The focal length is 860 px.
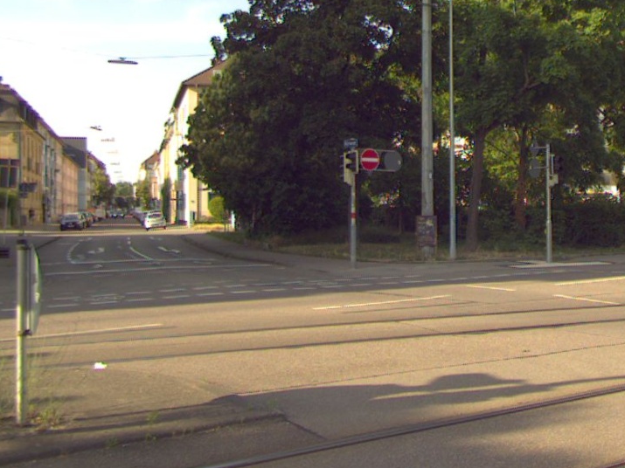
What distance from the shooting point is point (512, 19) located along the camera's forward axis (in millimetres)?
23667

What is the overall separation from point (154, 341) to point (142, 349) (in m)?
0.40

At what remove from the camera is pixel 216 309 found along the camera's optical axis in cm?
1270

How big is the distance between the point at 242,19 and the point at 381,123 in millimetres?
6275

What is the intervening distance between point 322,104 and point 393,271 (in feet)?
39.8

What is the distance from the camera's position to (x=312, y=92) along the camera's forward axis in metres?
31.1

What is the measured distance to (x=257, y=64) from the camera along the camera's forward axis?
28.6 metres

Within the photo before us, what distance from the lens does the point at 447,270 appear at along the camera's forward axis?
64.9 ft

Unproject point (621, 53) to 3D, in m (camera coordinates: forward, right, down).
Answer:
(25.72, 9.64, -5.39)

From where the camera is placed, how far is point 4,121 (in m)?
82.4

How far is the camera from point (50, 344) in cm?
957

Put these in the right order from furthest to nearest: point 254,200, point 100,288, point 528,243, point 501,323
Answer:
1. point 254,200
2. point 528,243
3. point 100,288
4. point 501,323

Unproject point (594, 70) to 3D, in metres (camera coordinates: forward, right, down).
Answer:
(24.07, 8.18, -4.56)

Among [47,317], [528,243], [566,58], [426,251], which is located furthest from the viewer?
[528,243]

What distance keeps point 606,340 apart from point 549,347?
2.37 ft

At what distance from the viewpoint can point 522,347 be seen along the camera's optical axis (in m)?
8.48

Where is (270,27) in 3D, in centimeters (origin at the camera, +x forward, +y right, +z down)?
(3167, -147, -730)

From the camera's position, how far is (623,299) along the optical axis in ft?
41.1

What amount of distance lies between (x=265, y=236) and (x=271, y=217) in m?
1.33

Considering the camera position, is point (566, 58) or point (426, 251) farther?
point (426, 251)

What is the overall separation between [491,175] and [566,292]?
2761 cm

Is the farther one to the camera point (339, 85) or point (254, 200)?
point (254, 200)
